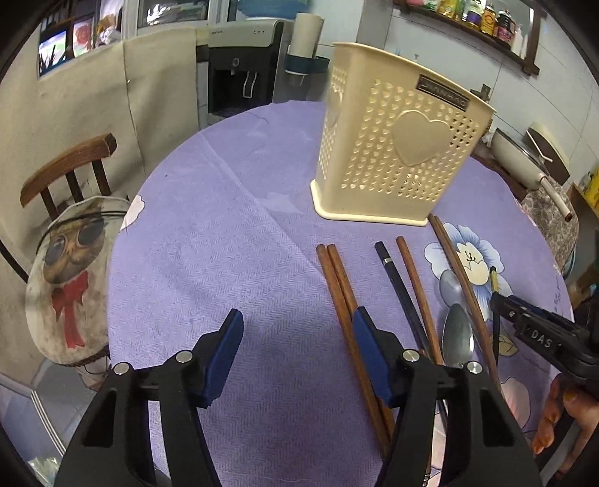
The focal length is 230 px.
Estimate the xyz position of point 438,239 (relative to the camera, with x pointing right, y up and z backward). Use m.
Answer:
(0.155, 0.014, -0.222)

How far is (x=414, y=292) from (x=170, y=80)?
0.952 meters

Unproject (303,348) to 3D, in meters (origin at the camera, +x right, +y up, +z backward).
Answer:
(0.002, -0.061, -0.136)

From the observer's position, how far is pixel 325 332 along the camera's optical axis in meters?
0.145

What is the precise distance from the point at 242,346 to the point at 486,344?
19.8cm

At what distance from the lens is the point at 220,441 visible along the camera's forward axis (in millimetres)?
91

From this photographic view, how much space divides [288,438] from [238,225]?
166 mm

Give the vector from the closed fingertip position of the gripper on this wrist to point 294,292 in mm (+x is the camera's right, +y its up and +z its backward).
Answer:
(-3, 7, -30)

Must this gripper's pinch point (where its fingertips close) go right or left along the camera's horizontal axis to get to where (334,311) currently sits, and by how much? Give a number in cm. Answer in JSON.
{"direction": "right", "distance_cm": 2.5}

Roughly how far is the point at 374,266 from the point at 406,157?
3.76 inches

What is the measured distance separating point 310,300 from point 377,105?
0.145 meters

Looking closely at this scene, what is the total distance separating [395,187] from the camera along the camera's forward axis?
0.620 feet

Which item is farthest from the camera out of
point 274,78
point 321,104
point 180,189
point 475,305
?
point 274,78

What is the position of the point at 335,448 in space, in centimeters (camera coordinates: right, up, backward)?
(2.1, -11.5, -9.7)

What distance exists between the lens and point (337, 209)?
0.208 m

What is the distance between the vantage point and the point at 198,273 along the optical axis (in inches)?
6.27

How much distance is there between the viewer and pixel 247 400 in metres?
0.111

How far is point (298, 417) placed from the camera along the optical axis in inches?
4.26

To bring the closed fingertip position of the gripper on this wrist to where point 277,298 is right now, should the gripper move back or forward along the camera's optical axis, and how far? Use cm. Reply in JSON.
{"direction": "forward", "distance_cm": 2.5}

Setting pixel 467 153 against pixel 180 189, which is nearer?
pixel 467 153

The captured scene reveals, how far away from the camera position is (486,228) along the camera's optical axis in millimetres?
258

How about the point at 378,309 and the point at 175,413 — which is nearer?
the point at 175,413

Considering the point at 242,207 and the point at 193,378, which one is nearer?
the point at 193,378

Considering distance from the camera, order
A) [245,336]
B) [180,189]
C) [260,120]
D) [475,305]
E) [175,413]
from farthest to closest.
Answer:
[260,120], [180,189], [475,305], [245,336], [175,413]

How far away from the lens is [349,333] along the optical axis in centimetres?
14.3

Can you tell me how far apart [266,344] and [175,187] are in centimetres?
18.9

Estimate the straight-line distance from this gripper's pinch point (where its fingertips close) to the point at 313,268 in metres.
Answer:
0.052
